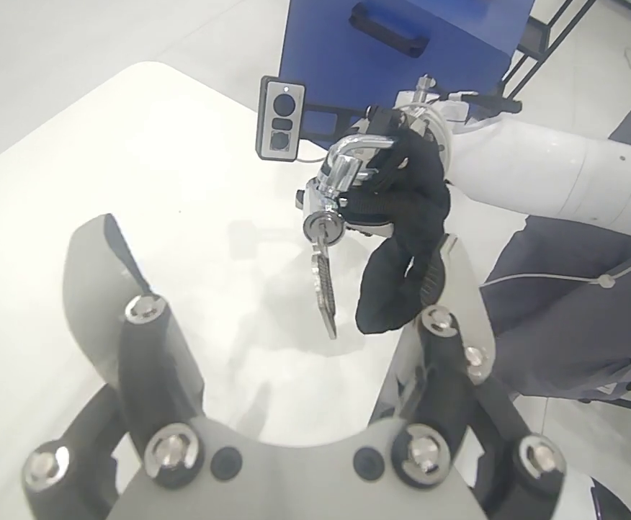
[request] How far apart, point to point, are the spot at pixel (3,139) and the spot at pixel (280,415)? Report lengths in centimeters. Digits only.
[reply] 145.9
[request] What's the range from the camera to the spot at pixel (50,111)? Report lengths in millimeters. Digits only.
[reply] 1224
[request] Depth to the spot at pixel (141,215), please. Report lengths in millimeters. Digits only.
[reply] 450
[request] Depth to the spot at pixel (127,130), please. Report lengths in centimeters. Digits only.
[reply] 50.1
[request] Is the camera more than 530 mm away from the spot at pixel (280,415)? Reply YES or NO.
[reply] NO.
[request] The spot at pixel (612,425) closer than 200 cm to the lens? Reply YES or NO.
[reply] YES.
